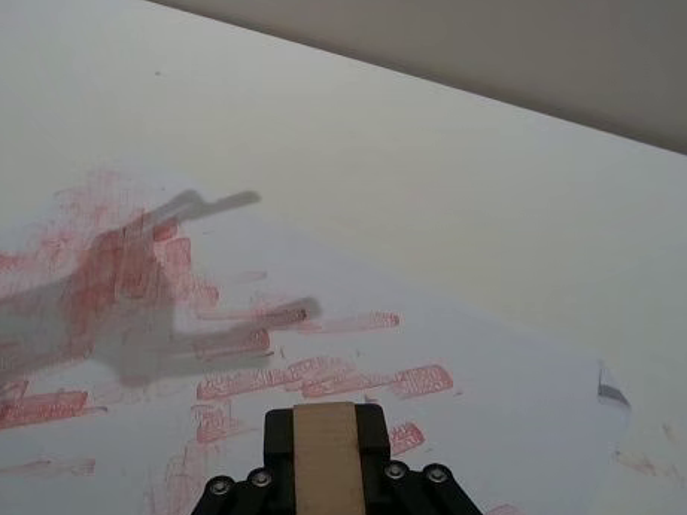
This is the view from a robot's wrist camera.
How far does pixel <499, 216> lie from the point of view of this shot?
Close to 11.1in.
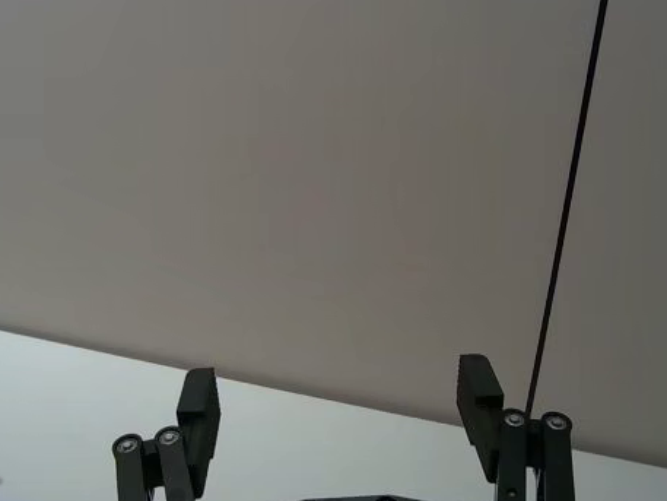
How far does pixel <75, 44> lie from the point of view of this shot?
Close to 16.7in.
